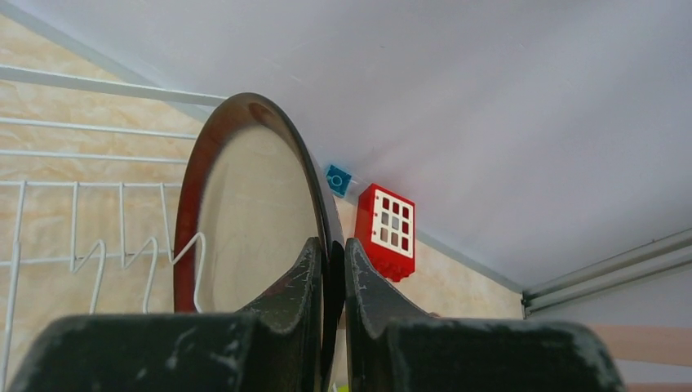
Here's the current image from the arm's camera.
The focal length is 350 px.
the red toy cube at [391, 228] from gripper fingertips (inches) = 10
the plate at [246, 204] horizontal side vs hand = left
